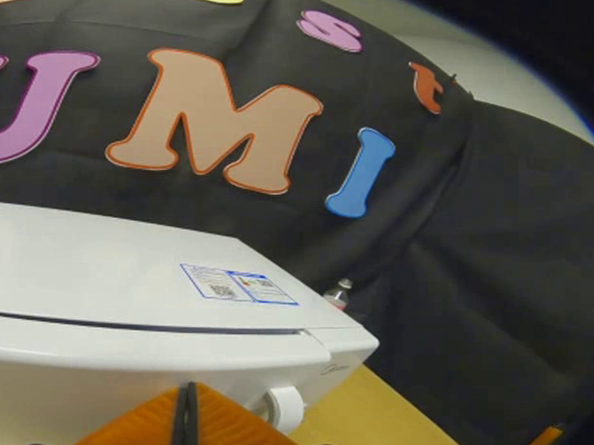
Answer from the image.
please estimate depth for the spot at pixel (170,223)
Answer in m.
0.493
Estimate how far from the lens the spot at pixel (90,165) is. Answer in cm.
39.4
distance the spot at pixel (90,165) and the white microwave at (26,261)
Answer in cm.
32.9
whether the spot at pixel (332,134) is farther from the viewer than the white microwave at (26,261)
yes
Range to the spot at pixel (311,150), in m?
0.611
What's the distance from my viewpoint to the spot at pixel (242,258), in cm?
32.2
